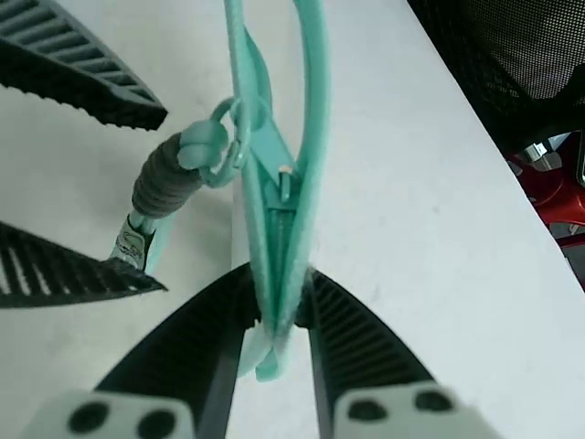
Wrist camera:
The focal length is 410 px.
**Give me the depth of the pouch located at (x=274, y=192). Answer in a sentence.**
The distance between the lens and the pouch located at (x=274, y=192) is 12.6 cm.

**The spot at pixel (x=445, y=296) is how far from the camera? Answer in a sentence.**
The spot at pixel (x=445, y=296) appears at a camera distance of 37.9 cm.

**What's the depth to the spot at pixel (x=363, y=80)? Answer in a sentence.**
The spot at pixel (x=363, y=80) has a depth from the camera of 37.8 cm.

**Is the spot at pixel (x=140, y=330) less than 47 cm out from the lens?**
Yes

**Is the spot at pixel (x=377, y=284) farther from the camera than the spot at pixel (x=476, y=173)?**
No

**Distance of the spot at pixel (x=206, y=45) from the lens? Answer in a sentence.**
Along the camera's viewing axis, the spot at pixel (x=206, y=45) is 31.9 cm out.

